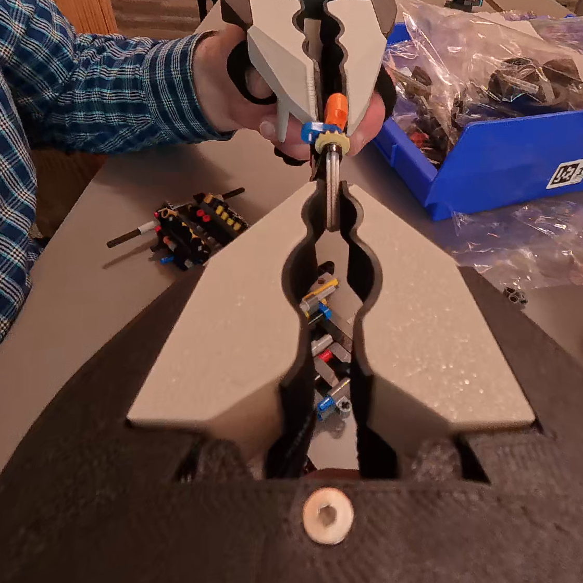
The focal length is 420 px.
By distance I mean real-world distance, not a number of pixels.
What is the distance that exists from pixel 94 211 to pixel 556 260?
15.02 inches

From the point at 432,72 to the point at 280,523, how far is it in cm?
39.8

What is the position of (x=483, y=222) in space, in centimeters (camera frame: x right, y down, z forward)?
(16.7, -6.1, 34.5)

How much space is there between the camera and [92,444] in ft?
0.221

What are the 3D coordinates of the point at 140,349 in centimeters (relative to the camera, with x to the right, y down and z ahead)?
(-2.6, 0.9, 8.0)

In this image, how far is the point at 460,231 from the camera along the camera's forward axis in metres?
0.339

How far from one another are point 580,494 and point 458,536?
20 millimetres

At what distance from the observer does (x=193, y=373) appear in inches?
2.97

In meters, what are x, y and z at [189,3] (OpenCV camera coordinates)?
(-0.817, -2.297, 3.112)

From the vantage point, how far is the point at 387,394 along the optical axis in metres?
0.071

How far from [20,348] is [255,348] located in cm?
26.3

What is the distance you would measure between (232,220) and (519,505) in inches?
11.09

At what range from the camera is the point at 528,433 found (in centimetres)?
6.4

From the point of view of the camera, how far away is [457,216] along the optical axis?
0.342 meters

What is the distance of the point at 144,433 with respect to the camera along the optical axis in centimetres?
6.9

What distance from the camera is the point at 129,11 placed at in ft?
9.741

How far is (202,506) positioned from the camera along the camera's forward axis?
5.6 centimetres
